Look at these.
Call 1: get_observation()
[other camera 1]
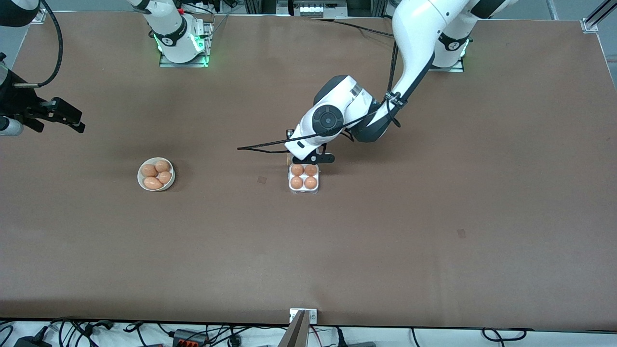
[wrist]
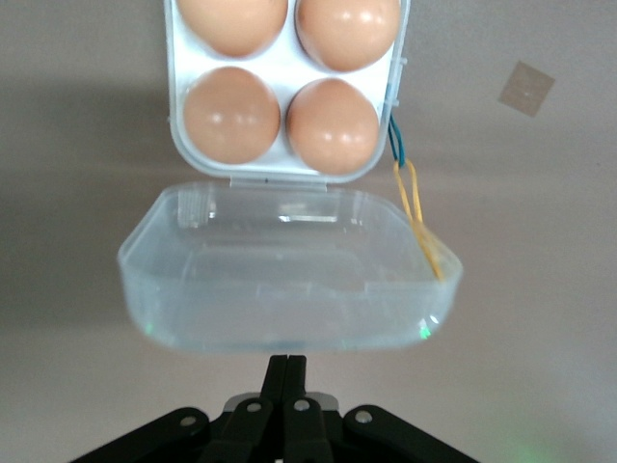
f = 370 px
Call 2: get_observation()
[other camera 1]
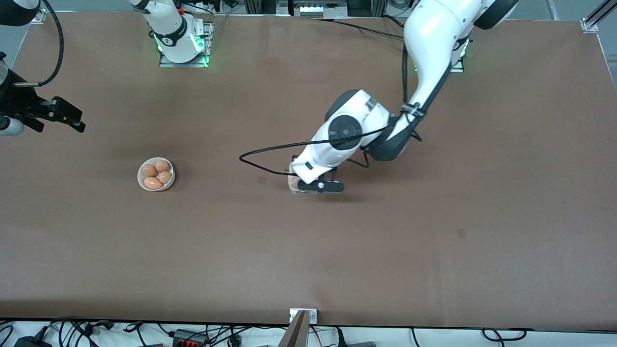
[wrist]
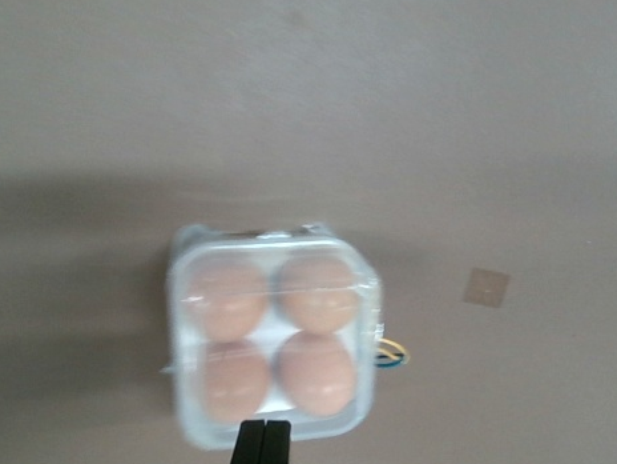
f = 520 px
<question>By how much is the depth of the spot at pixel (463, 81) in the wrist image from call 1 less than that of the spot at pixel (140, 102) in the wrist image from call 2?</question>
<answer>4.8cm</answer>
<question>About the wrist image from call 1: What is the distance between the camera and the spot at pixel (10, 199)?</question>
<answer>About 20.1cm</answer>
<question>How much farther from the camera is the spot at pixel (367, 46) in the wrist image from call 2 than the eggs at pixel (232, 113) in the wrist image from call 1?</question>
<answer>13.1cm</answer>
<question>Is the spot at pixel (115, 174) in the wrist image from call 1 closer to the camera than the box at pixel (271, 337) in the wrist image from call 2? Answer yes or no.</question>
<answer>Yes</answer>
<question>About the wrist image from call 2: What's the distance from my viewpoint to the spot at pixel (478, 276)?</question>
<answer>About 33.0cm</answer>
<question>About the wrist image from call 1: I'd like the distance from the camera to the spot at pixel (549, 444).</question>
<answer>About 40.2cm</answer>
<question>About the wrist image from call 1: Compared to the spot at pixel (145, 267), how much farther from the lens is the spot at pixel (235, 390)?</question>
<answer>About 14.2cm</answer>
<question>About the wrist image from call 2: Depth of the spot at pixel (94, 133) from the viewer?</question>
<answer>About 25.9cm</answer>
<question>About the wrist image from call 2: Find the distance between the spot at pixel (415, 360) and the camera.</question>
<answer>About 33.2cm</answer>
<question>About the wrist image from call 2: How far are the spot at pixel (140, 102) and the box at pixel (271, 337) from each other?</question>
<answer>About 13.7cm</answer>
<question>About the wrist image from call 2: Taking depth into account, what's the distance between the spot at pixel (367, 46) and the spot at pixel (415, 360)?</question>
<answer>About 19.3cm</answer>
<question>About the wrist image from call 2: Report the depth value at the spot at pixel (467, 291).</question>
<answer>About 33.0cm</answer>
